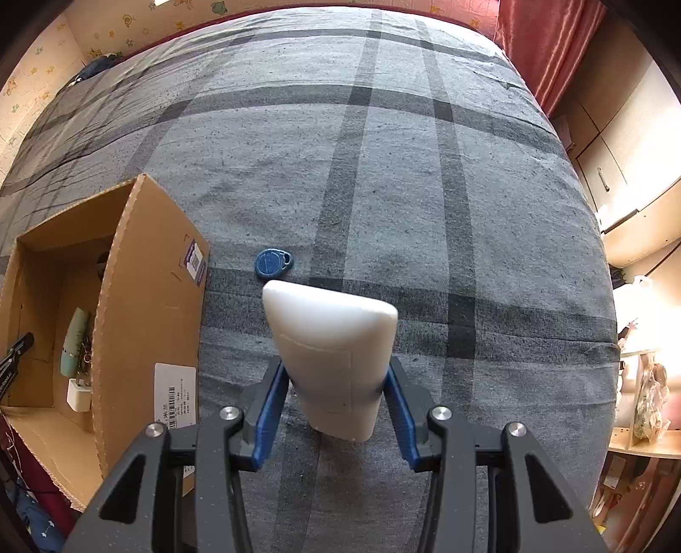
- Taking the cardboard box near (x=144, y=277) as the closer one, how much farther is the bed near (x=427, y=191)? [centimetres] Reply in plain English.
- Just about 12.0 centimetres.
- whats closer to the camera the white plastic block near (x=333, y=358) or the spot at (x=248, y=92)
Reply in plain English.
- That would be the white plastic block near (x=333, y=358).
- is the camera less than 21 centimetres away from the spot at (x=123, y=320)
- yes
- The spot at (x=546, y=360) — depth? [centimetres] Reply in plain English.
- Looks like 18.3 centimetres.
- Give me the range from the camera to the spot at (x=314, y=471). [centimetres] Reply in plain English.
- Maybe 16.2 centimetres.
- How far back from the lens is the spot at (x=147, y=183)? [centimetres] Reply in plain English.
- Its depth is about 12.3 centimetres.
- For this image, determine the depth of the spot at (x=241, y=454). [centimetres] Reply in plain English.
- Roughly 5.7 centimetres.
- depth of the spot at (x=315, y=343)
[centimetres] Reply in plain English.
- Somewhere near 8.0 centimetres.
